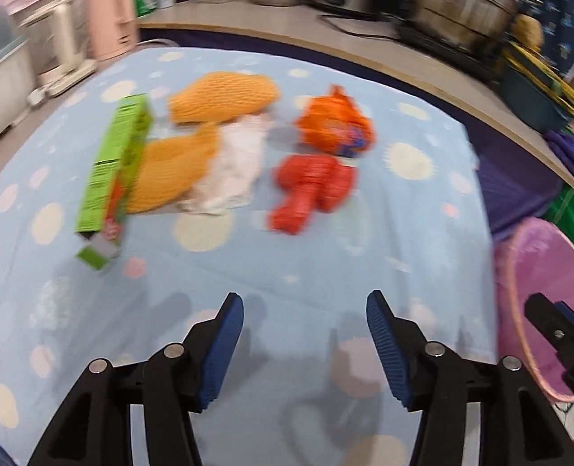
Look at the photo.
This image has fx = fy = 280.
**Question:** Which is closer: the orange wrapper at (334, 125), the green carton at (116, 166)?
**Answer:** green carton

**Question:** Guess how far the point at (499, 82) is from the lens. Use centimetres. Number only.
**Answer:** 44.5

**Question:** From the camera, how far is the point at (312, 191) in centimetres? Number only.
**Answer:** 22.9

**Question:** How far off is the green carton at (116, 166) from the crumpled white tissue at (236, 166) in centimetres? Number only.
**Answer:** 10.8

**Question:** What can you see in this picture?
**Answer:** My two dark gripper fingers are open over a pale blue spotted tablecloth with a green box and crumpled orange, white and red items on it, and a pink-purple tub stands off to the right.

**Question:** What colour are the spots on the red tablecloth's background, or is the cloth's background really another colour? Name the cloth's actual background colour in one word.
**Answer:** Blue

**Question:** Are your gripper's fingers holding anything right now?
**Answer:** No, the fingers are open with nothing between them.

